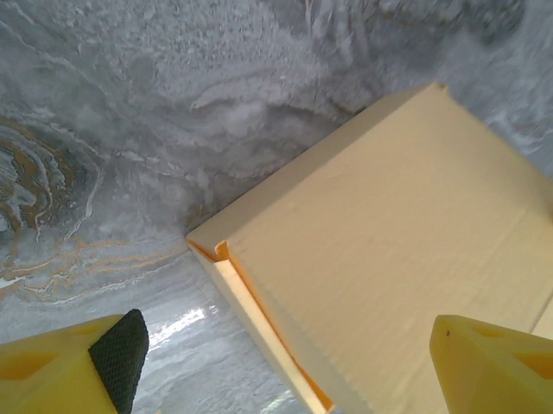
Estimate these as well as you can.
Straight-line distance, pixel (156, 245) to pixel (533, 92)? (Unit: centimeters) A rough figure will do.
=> Straight line: 37cm.
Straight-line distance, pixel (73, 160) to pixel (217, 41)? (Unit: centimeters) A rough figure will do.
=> Straight line: 8cm.
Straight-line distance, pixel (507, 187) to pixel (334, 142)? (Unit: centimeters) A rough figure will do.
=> Straight line: 9cm.
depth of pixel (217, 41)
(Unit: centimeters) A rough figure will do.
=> 15cm, roughly.
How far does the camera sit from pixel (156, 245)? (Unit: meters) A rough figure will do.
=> Around 0.15m.
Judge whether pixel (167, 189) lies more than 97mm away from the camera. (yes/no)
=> yes
